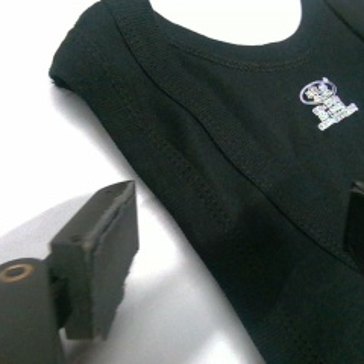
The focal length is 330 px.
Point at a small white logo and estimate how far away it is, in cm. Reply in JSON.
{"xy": [326, 103], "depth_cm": 15.8}
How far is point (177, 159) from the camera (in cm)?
11.9
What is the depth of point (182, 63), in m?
0.137
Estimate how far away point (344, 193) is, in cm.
13.9
